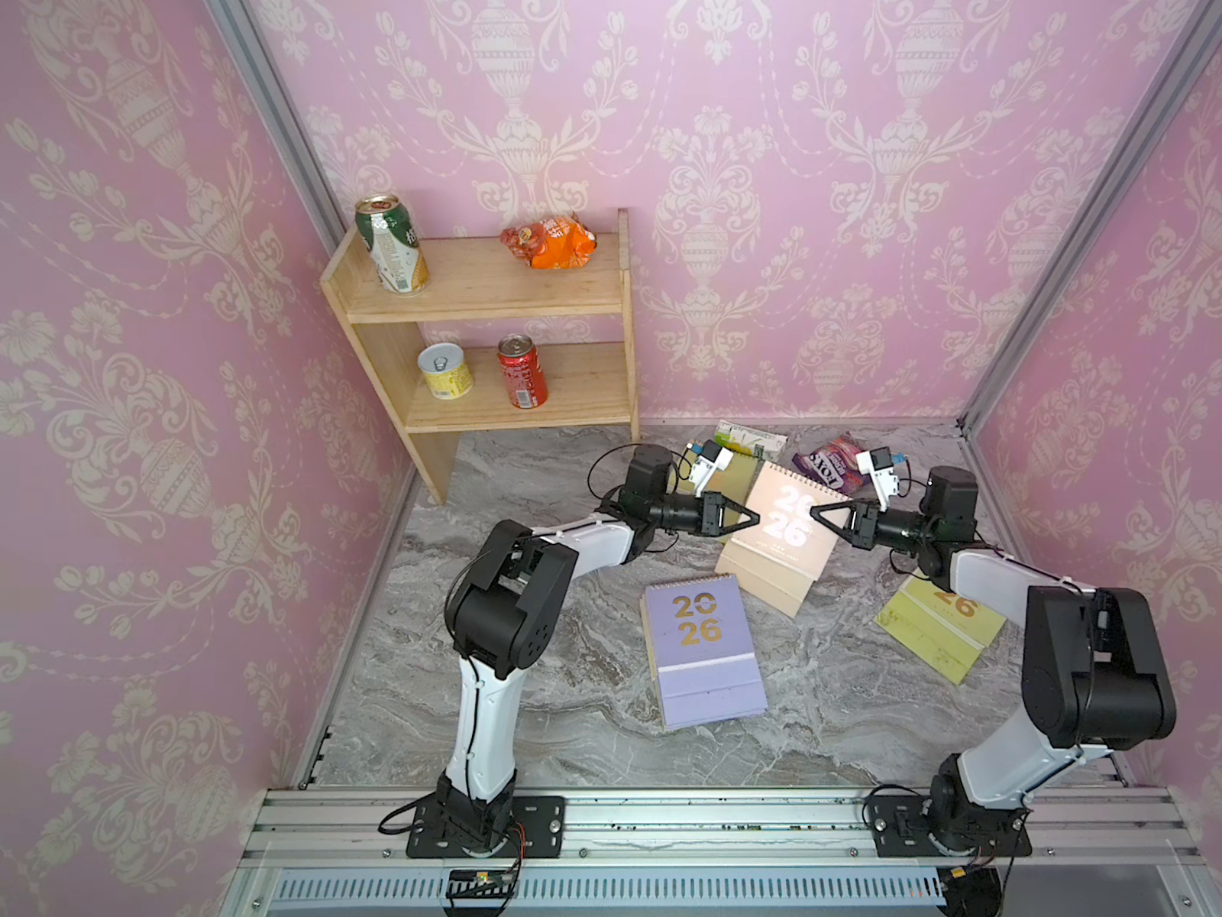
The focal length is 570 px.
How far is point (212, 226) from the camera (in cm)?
69.4
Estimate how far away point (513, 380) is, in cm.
89.5
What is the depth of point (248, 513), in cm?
75.3
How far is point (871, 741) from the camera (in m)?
0.827
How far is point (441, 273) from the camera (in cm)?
82.8
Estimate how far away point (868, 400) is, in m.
1.219
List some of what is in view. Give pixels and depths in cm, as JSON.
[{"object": "orange snack bag", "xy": [566, 242], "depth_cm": 77.9}, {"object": "aluminium mounting rail", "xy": [690, 853], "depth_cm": 74.1}, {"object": "wooden two-tier shelf", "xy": [468, 280], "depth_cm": 82.1}, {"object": "black electronics box", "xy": [460, 883], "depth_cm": 74.6}, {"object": "green and white can", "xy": [385, 225], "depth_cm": 71.1}, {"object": "red soda can", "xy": [524, 369], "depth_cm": 88.3}]
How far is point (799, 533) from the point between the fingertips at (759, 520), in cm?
6.4
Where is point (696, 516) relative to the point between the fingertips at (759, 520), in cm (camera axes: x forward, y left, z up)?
-4.0, 9.9, 0.9
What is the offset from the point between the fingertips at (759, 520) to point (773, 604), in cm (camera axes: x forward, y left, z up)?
3.6, -2.8, -13.9
